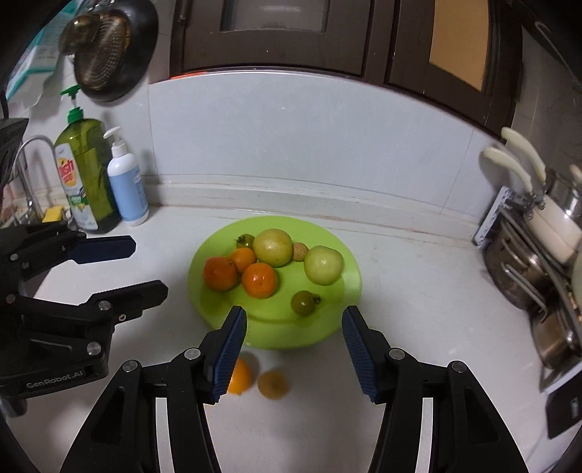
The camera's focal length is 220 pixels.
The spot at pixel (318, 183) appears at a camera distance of 15.1 inches.
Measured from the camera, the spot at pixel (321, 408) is 7.0 inches away.
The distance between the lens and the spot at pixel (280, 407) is 6.9 inches.
